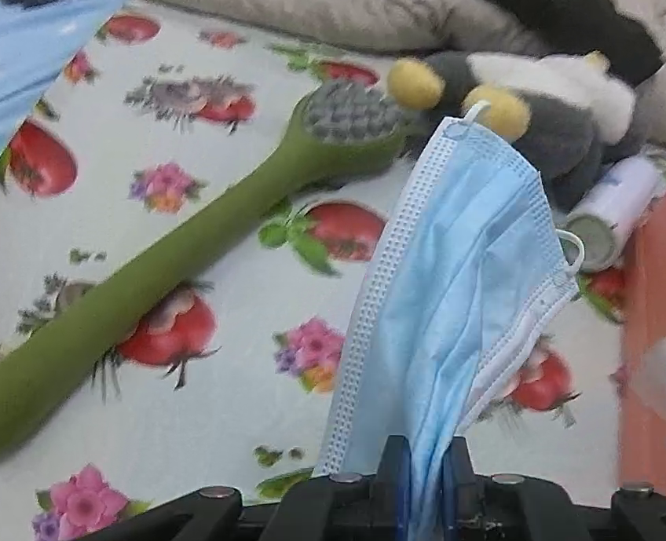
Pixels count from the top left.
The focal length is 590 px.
[INFO] lens-to-fruit-and-flower printed cloth at column 239, row 299 distance: 37.7 centimeters.
[INFO] measured depth of the pleated light-blue face mask at column 466, row 261: 17.8 centimeters.
[INFO] camera-nearest of the point at column 218, row 302 and the point at column 540, row 131: The point at column 218, row 302.
